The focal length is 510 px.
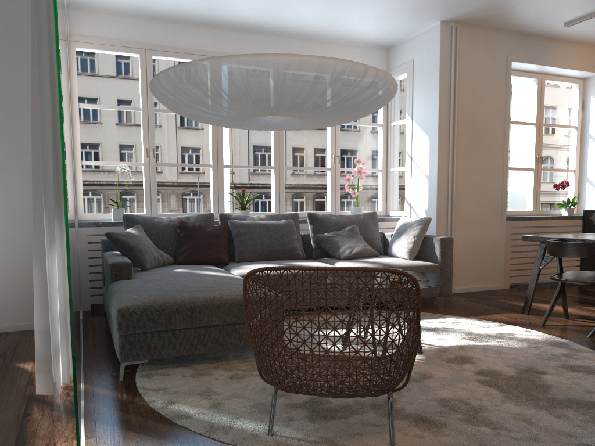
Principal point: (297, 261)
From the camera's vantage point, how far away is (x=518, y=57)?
5.58 metres

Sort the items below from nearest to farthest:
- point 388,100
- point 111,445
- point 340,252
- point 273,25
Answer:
point 111,445
point 388,100
point 340,252
point 273,25

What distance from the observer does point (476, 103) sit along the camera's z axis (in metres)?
5.44

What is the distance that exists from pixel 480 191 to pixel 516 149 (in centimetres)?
1797

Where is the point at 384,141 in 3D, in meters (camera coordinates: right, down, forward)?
(1.04, -1.43, 6.13)

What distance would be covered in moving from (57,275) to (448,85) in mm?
4311

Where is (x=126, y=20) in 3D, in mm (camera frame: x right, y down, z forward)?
(-1635, -2310, 4911)

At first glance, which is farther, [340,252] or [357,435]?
[340,252]

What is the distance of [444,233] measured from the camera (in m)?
5.43

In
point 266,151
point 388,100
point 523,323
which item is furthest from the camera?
point 266,151

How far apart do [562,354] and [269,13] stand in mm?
3934

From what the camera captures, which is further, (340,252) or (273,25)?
(273,25)

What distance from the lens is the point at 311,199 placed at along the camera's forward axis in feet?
180

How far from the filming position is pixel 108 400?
250 centimetres

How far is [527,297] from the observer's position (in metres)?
4.42

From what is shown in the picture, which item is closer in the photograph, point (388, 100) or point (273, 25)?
point (388, 100)

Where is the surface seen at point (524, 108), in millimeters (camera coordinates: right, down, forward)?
(9495, -6403, 21446)

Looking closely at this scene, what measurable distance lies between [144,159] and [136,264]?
147 centimetres

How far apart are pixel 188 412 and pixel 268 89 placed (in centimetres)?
158

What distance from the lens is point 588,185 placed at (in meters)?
6.35

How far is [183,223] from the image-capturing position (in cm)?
459

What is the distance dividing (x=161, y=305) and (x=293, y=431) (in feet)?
3.69

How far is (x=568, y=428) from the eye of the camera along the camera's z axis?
213 centimetres
